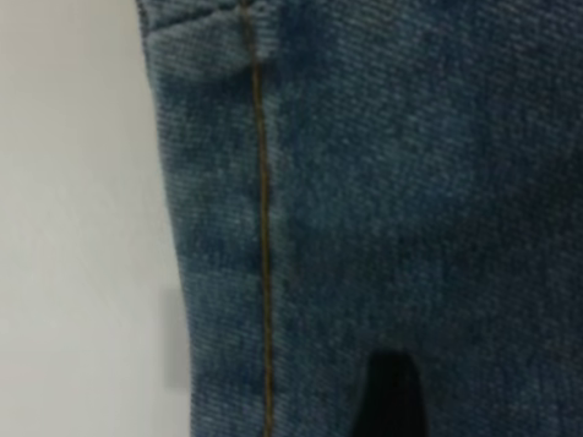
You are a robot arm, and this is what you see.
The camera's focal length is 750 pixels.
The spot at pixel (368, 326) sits 124 millimetres from the camera.
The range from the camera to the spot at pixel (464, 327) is 122 millimetres.
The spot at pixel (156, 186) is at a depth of 130 millimetres.
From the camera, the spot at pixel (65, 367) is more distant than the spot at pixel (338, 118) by 21 millimetres.
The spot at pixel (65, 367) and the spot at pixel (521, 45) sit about 97 millimetres from each other.
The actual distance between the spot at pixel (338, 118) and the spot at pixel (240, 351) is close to 43 millimetres.
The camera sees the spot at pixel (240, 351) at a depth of 129 millimetres.
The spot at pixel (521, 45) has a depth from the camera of 114 millimetres.
